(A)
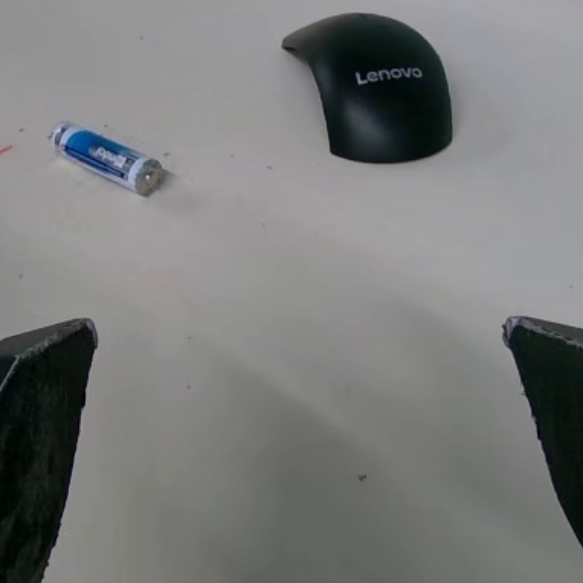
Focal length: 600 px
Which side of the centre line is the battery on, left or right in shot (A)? left
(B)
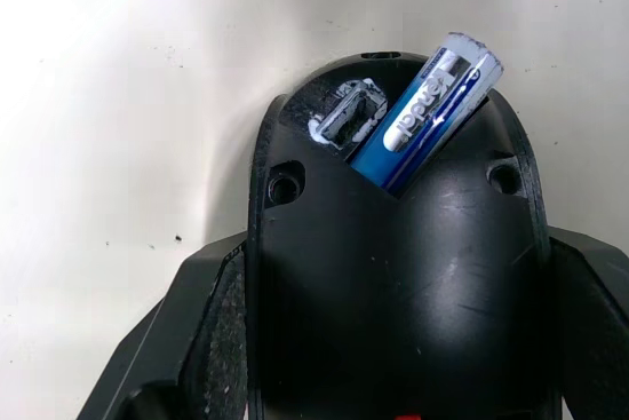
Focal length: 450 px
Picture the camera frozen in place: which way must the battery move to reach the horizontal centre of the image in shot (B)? left
